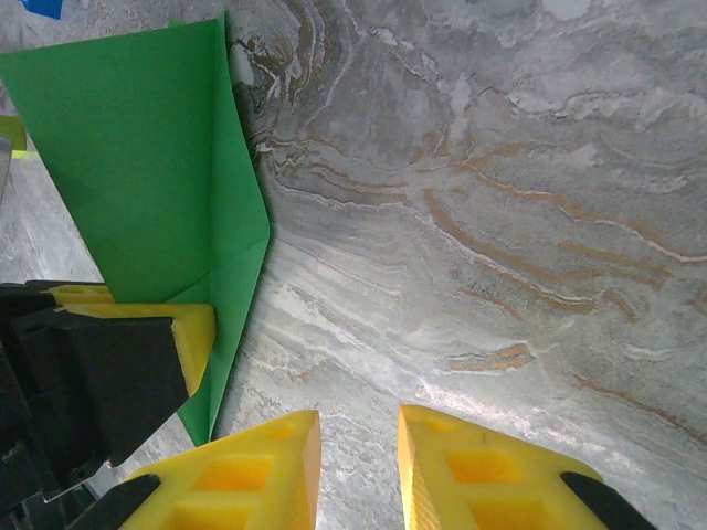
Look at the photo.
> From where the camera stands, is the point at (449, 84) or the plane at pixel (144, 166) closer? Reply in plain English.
In the depth comparison of the point at (449, 84) and the plane at pixel (144, 166), the closer one is the point at (449, 84).
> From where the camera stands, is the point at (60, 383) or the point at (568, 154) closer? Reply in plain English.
In the depth comparison of the point at (60, 383) and the point at (568, 154), the closer one is the point at (568, 154).
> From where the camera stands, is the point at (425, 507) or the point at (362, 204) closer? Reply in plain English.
In the depth comparison of the point at (425, 507) and the point at (362, 204), the closer one is the point at (425, 507).
